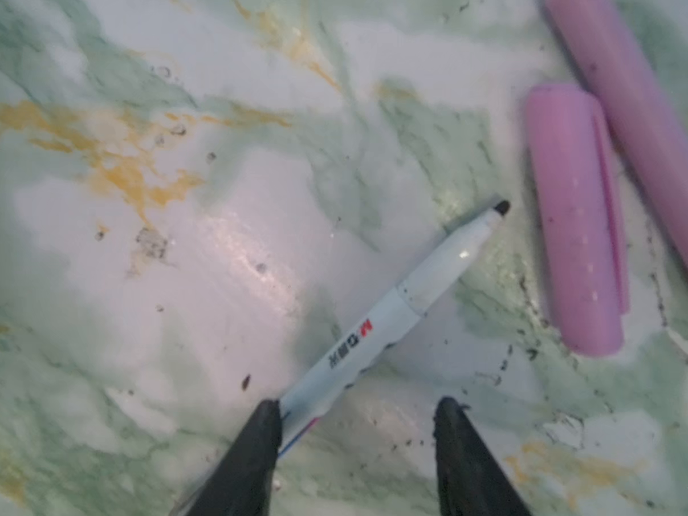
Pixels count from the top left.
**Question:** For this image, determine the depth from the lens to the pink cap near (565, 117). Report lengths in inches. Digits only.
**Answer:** 3.2

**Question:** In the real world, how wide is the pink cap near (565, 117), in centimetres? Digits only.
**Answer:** 1.8

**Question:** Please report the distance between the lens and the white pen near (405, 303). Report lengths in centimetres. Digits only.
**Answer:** 9.6

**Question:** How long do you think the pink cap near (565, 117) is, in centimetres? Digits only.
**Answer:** 5.7

